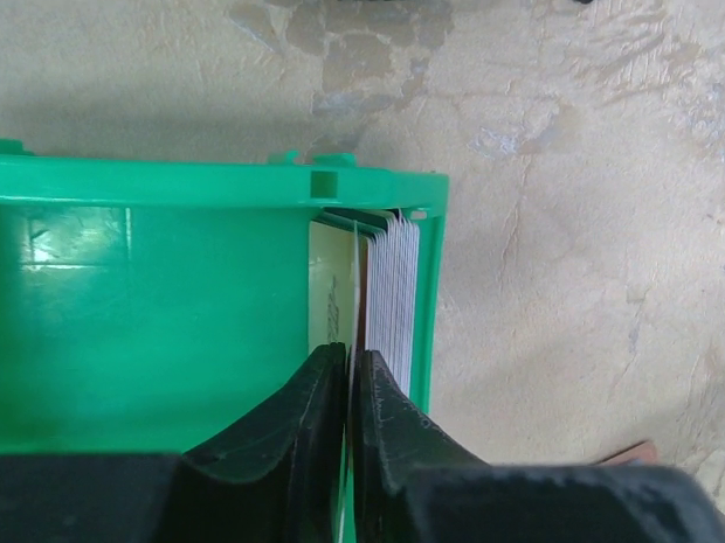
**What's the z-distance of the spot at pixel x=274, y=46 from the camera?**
7.4 in.

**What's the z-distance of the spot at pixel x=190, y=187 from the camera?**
5.1 in.

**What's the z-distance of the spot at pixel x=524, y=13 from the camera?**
8.2 in.

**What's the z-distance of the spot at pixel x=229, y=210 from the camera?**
7.6 in.

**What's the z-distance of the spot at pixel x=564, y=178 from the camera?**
9.1 in.

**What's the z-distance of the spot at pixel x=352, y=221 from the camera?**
6.6 in.

